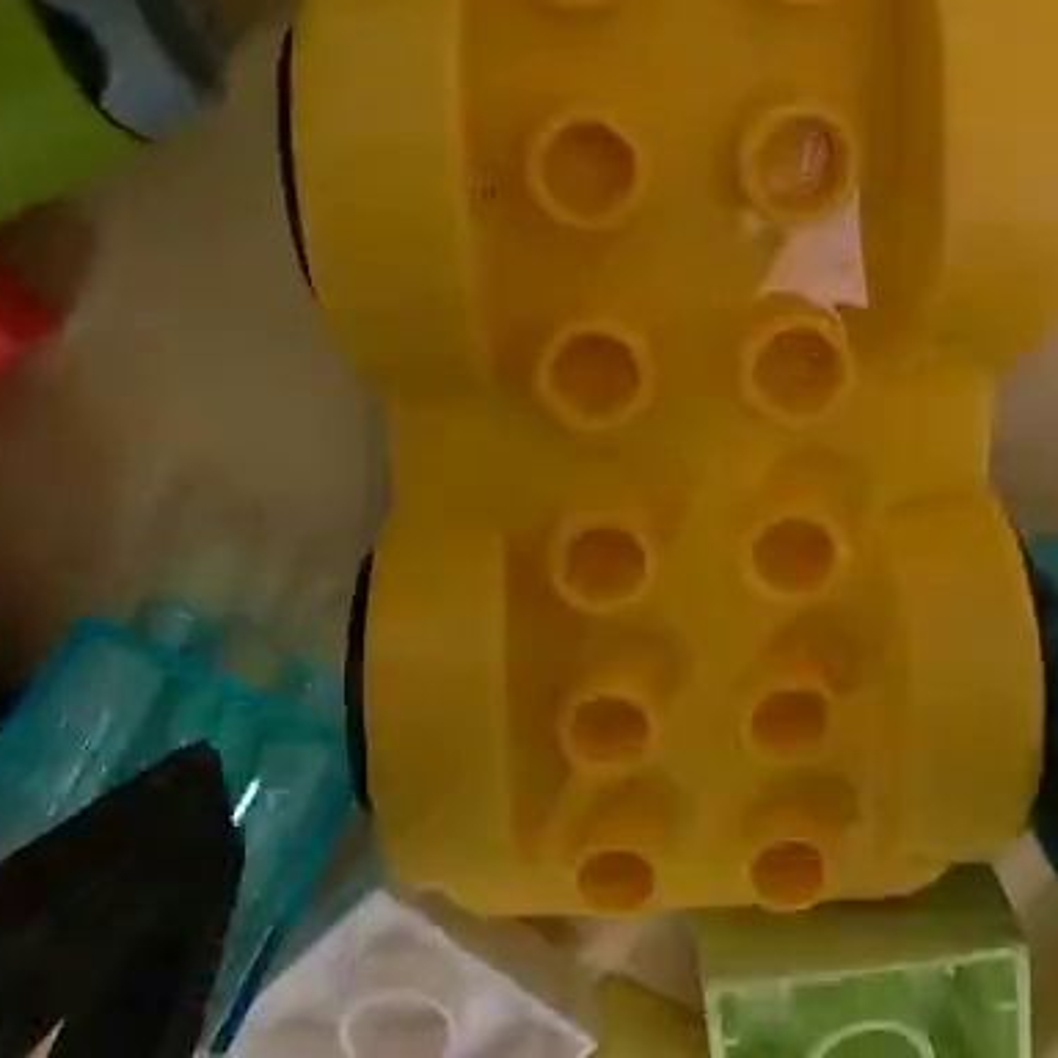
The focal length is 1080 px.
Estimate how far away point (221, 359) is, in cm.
11.0
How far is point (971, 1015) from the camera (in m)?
0.107
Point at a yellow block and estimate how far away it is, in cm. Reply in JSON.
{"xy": [695, 136], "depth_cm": 7.9}
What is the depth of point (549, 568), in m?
0.086
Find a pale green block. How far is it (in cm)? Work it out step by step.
Pixel: (910, 976)
Endpoints: (701, 961), (1026, 961)
Size in the image = 1026 - 701 = 325 px
True size ≈ 3.2 cm
Distance from the camera = focal length × true size / size in the image = 1080 × 3.2 / 325 = 10.6 cm
